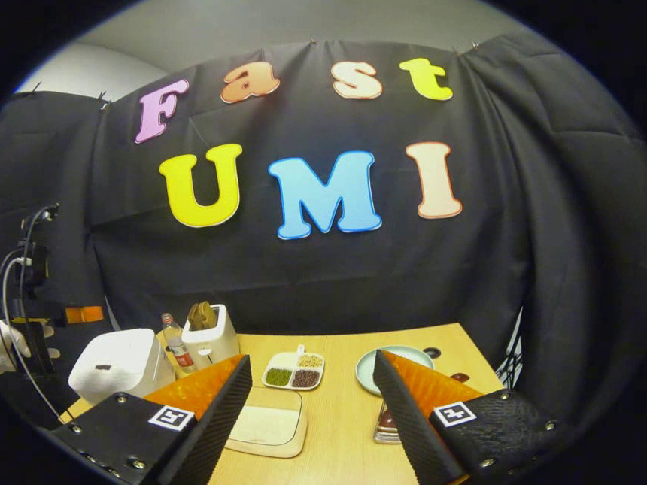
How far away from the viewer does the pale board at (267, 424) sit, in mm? 342 mm.
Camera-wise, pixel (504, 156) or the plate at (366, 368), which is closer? The plate at (366, 368).
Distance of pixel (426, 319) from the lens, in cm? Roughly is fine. 79 cm.
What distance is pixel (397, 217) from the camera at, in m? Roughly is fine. 0.76 m.
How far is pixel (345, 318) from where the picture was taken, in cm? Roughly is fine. 80 cm.
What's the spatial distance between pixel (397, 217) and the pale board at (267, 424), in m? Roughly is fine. 0.74 m.
